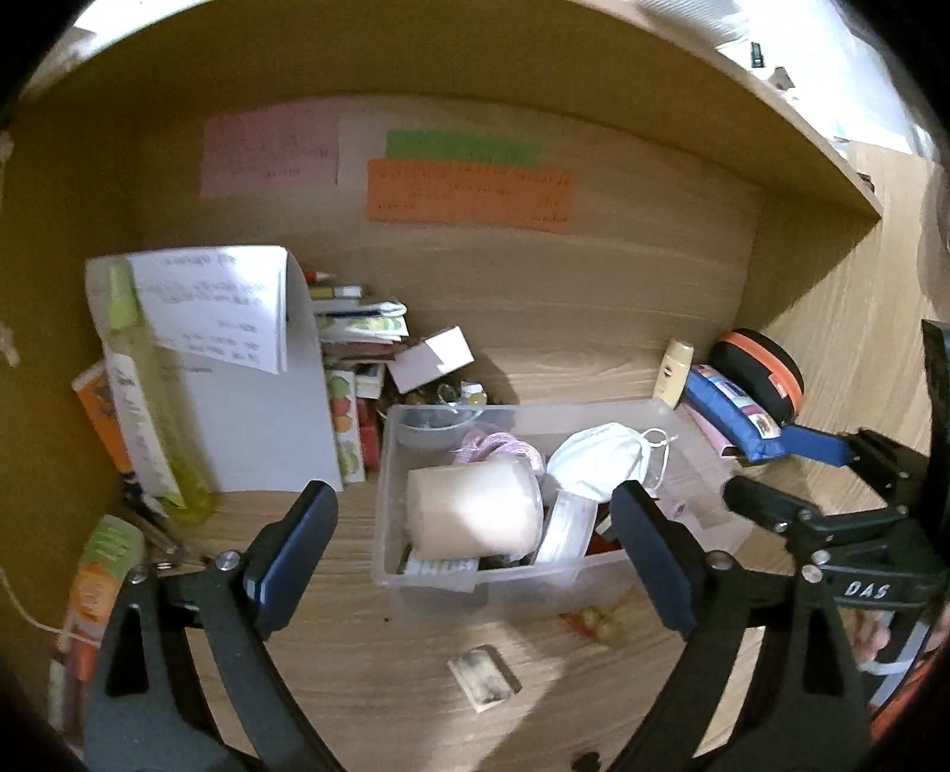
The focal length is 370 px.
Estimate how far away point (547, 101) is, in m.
0.247
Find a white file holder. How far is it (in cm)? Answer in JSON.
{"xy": [262, 428], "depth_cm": 24.8}
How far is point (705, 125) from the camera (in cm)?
20.2
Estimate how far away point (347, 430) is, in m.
0.279
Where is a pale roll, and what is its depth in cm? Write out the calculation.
Location: (475, 514)
Edges: (405, 509), (542, 506)
Size in pixels = sqrt((542 - 405)**2 + (509 - 506)**2) = 137 px
True size ~ 7.3 cm
Depth = focal length * true size / size in pixels = 370 * 7.3 / 137 = 19.7 cm
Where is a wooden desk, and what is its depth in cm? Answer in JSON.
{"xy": [357, 665], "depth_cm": 16.1}
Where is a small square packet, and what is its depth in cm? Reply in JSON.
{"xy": [484, 686], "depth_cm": 15.1}
